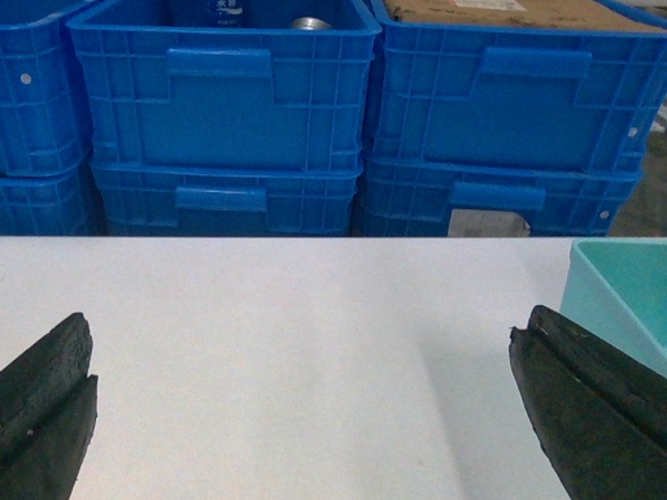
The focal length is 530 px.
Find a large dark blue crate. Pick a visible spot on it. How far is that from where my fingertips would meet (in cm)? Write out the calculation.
Where the fingertips would meet: pixel (308, 320), depth ≈ 10.0 cm
Large dark blue crate: pixel (509, 98), depth ≈ 56.7 cm
Ahead = object depth − fingertip depth = 56.7 − 10.0 = 46.7 cm
Right of the fingertips ≈ 25.9 cm
Down from the fingertips ≈ -13.5 cm
Distance = √(ahead² + right² + down²) = √(46.7² + 25.9² + (-13.5)²) = 55.1 cm
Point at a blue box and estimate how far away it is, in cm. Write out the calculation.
Position in the image: (265, 94)
Edge pixels: (83, 64), (366, 73)
Apparent span = √((366 − 83)² + (73 − 64)²) = 283 px
Real span ≈ 29.1 cm
Distance from the camera = focal length × real span / apparent span = 530 × 29.1 / 283 = 54.5 cm
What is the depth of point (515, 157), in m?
0.60
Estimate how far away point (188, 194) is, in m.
0.60
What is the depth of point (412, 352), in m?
0.43
